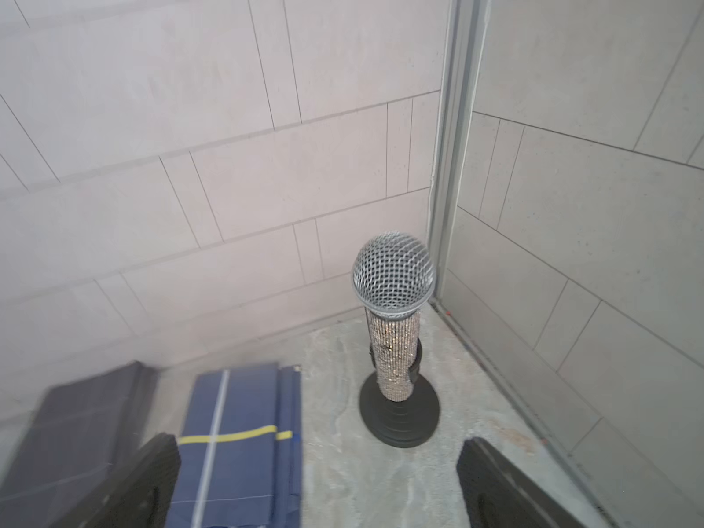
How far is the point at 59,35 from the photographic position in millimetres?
271

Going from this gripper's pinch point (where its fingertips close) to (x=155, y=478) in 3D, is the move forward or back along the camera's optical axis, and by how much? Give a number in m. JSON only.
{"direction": "back", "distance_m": 0.021}

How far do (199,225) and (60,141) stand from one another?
0.170 meters

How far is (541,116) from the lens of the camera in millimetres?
338

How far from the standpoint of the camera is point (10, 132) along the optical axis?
28.9cm

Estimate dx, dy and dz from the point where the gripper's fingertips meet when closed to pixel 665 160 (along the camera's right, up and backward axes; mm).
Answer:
(248, 127, -163)

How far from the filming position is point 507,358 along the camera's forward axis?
1.579ft

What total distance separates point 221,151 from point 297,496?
0.416 meters

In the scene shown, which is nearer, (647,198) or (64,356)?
(647,198)

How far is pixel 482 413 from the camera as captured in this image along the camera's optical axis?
418 millimetres

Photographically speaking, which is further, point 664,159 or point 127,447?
point 127,447

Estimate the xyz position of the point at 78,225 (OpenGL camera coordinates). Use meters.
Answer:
(-0.360, 0.047, -0.354)

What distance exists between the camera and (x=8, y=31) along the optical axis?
0.257 meters

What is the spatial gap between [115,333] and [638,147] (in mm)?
671

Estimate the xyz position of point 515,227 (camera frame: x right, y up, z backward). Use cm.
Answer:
(20.6, 4.3, -40.5)

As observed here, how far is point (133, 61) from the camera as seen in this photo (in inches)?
11.79

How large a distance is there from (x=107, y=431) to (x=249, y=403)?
0.704ft

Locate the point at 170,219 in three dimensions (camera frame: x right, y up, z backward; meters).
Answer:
(-0.255, 0.058, -0.391)

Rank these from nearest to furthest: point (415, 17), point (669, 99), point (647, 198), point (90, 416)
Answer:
point (669, 99)
point (647, 198)
point (415, 17)
point (90, 416)

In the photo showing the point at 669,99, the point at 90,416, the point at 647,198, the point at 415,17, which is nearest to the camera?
the point at 669,99

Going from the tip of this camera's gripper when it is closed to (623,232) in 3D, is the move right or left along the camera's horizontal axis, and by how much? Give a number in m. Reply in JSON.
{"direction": "right", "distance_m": 0.251}

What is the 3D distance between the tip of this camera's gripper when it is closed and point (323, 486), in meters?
0.337

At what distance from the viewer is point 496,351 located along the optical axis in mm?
502

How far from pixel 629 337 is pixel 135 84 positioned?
563 mm

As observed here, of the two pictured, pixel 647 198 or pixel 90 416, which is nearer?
pixel 647 198

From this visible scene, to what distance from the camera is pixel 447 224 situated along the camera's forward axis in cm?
52.9

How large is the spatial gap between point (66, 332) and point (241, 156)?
0.380 meters
